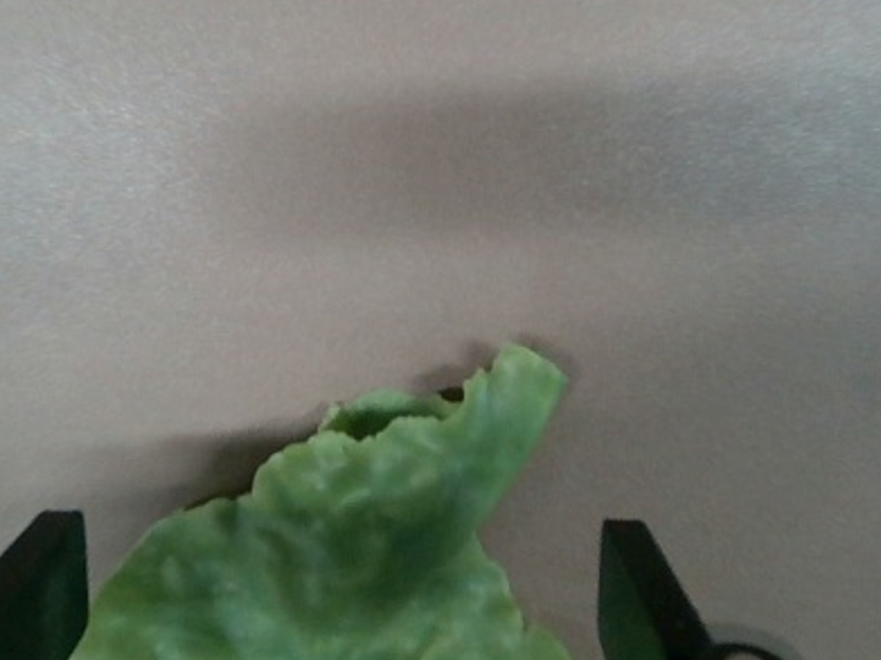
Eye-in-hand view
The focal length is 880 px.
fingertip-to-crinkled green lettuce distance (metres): 0.027
